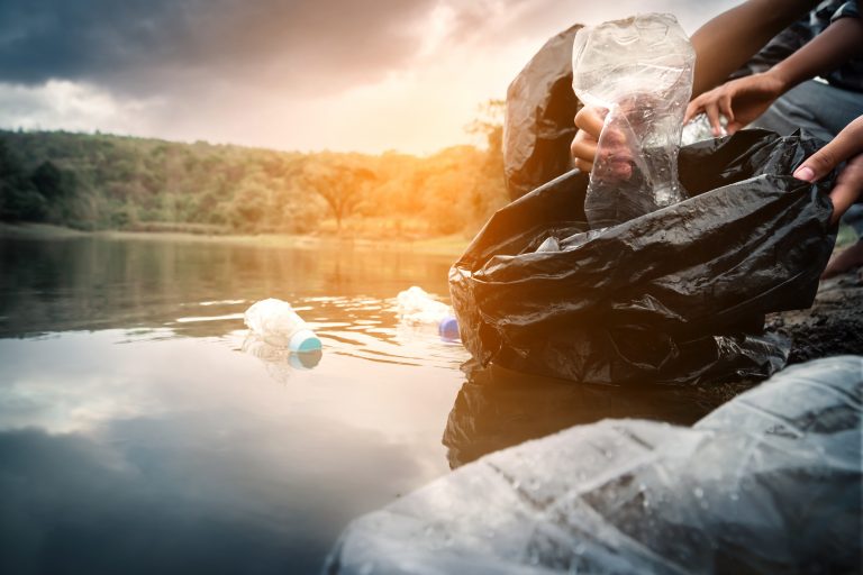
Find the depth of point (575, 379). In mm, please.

Maybe 714 mm.

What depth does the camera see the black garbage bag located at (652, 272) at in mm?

649 mm, roughly.

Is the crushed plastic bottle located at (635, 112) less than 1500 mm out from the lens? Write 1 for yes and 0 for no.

1

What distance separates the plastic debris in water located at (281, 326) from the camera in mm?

924 mm.

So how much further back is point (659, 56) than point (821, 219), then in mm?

Just about 156 mm.

